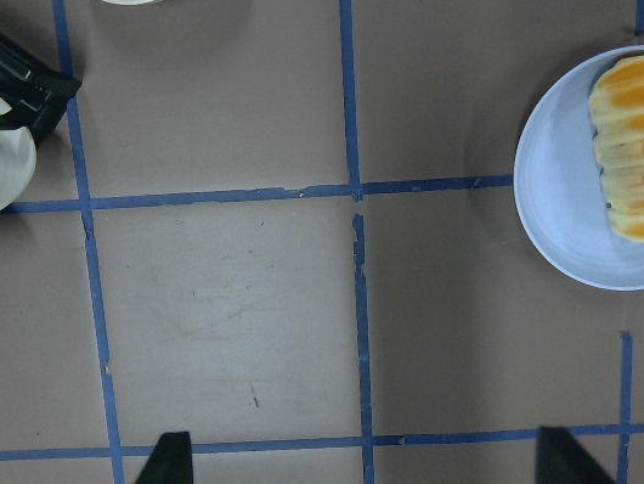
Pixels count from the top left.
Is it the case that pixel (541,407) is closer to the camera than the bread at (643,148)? no
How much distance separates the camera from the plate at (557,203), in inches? roughly 19.4 in
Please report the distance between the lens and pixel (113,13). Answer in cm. roughly 46.9 cm
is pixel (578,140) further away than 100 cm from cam no
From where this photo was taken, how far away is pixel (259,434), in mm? roughly 534 mm
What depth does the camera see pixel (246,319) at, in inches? roughly 20.3 in
